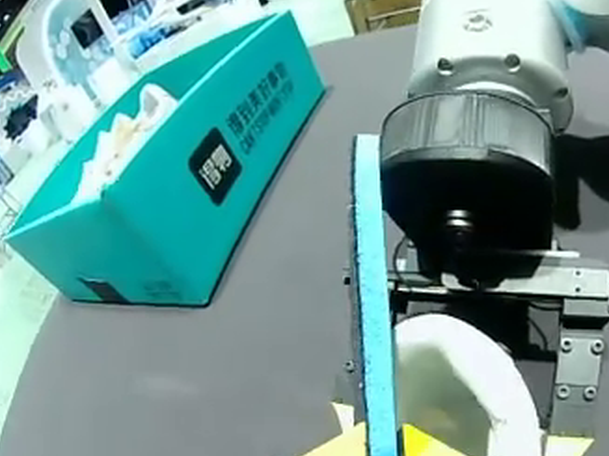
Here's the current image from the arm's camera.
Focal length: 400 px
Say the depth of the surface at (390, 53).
59.2 cm

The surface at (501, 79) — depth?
16.8 cm

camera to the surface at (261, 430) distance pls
23.8 cm

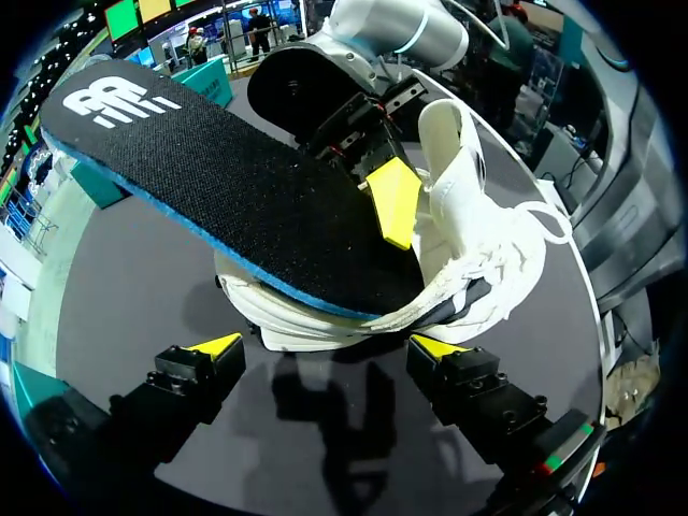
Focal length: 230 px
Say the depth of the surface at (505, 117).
142.8 cm

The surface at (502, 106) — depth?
142.6 cm

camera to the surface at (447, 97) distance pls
45.6 cm

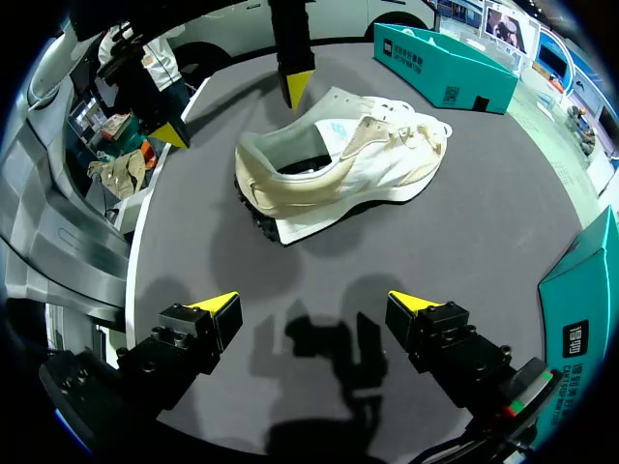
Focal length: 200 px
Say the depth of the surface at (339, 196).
20.1 cm

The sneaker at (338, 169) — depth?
17.0 cm

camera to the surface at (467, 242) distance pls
20.3 cm

